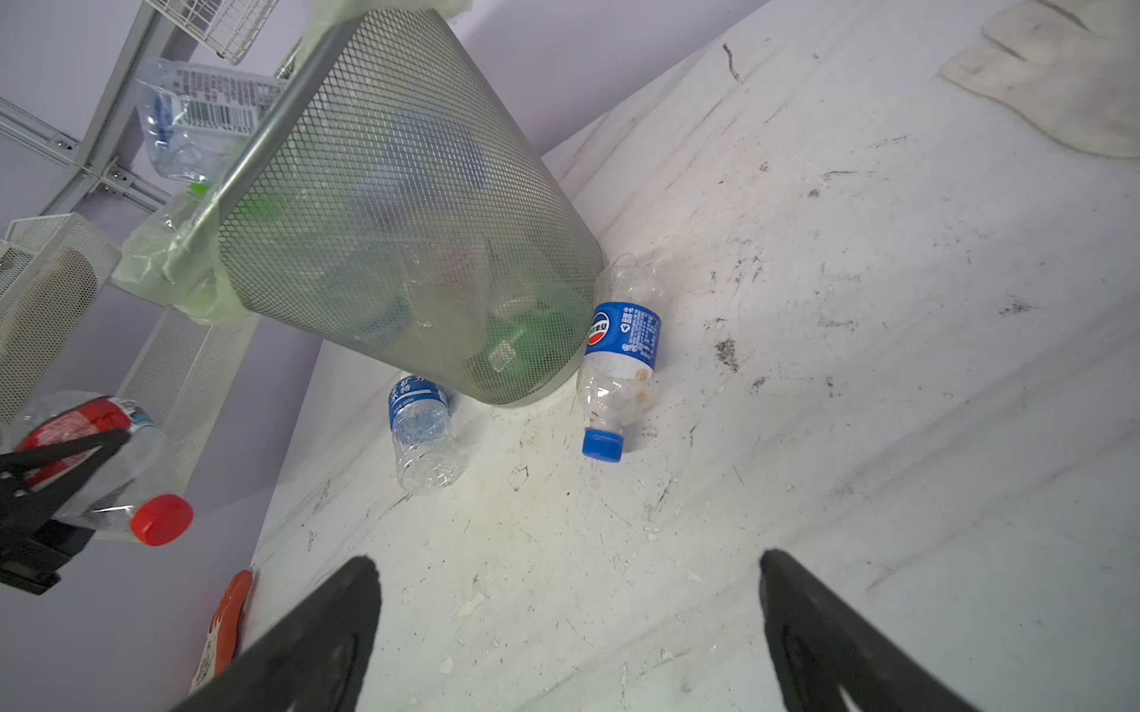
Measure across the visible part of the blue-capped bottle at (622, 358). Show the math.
Real size ≈ 5.4 cm
Edge pixels: (585, 354), (656, 362)
Size in the image = √((656 - 585)² + (362 - 354)²) = 71 px
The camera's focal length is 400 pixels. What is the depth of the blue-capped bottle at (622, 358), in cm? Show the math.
Depth = focal length × real size / size in the image = 400 × 5.4 / 71 = 30.4 cm
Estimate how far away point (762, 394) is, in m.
0.284
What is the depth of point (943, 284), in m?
0.247
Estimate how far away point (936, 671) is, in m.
0.189
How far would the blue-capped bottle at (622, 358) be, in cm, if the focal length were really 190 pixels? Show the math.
Depth = focal length × real size / size in the image = 190 × 5.4 / 71 = 14.5 cm
